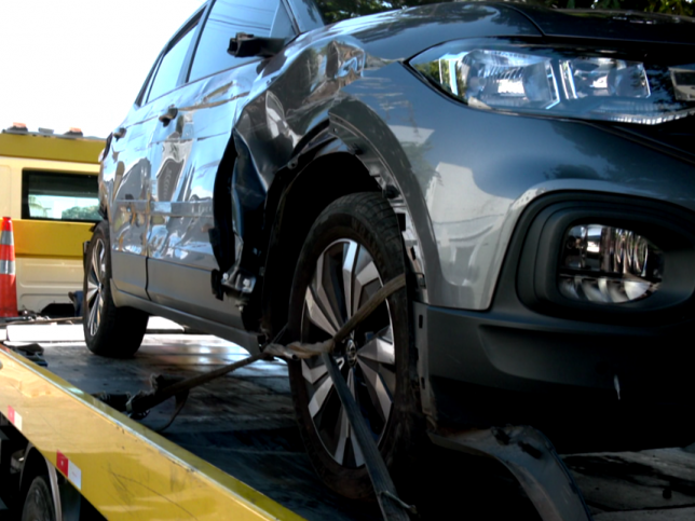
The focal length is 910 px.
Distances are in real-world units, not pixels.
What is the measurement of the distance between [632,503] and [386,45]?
135 cm

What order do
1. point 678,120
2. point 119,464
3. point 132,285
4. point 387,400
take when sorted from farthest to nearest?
point 132,285 > point 119,464 > point 387,400 > point 678,120

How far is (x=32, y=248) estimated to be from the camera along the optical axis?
698 centimetres

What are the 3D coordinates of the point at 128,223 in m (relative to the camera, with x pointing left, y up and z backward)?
(1.01, 0.17, -4.21)

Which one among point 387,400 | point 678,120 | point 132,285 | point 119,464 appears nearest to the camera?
point 678,120

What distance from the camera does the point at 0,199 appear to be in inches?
276

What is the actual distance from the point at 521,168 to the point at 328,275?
0.78m

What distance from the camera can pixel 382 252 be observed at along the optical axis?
6.78 feet

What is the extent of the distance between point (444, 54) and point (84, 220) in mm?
5909

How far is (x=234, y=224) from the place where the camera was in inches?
115

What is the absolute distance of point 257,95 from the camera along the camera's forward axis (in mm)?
2836

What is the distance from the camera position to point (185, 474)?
2.14 meters

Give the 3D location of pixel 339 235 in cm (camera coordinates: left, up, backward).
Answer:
(2, 6, -231)

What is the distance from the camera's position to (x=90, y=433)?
2779 millimetres

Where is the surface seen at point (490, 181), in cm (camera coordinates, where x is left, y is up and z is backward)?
(-28, 15, -177)

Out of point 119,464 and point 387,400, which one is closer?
point 387,400

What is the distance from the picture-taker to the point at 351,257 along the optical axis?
2271 millimetres

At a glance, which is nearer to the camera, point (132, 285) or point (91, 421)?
point (91, 421)

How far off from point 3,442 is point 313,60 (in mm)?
2700

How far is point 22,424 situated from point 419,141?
2431 mm

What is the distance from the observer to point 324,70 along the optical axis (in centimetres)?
242

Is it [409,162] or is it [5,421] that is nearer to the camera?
[409,162]

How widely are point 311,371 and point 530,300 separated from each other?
0.87m
